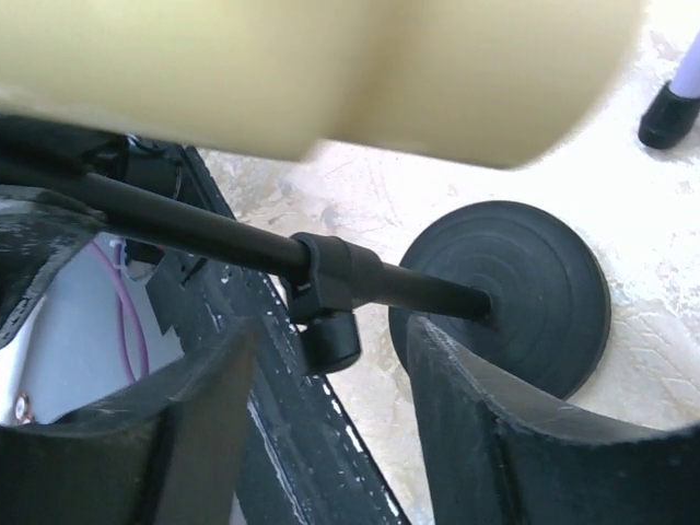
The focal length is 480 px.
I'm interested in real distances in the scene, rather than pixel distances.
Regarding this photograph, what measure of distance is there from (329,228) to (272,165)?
91 mm

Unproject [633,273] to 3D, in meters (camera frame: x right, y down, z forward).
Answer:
(0.130, 0.005, 0.221)

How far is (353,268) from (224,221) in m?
0.045

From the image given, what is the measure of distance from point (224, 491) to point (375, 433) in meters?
0.192

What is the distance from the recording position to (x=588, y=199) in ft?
0.784

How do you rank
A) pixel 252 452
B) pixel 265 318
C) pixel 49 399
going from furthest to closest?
1. pixel 49 399
2. pixel 265 318
3. pixel 252 452

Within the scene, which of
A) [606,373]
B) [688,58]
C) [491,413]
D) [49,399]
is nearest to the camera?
[491,413]

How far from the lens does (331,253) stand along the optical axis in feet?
0.469

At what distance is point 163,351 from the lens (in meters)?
0.426

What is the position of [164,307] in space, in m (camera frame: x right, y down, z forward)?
(-0.174, 0.043, 0.439)

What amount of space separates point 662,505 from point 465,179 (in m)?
0.251

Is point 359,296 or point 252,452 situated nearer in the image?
point 359,296

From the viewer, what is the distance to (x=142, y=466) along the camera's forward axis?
0.065m

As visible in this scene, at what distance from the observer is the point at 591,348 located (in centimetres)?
21.7

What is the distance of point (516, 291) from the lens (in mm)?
237

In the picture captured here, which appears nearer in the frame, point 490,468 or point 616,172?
point 490,468

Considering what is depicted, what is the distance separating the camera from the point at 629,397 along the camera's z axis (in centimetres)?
21.2

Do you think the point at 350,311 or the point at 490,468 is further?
the point at 350,311

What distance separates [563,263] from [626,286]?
29mm

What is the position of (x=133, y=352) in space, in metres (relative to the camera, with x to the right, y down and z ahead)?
(-0.212, 0.089, 0.456)

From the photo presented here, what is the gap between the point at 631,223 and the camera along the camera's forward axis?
225mm

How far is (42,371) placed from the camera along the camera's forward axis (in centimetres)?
58.0
